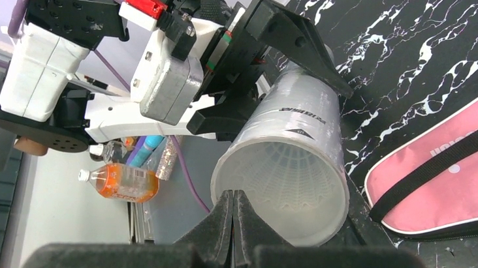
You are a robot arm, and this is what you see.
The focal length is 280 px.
the orange bottle at (121, 182) grasp width:
9 centimeters
the orange bottle at (121, 182) depth from viewpoint:
74 centimeters
the orange bottle at (121, 182) actual length:
20 centimeters
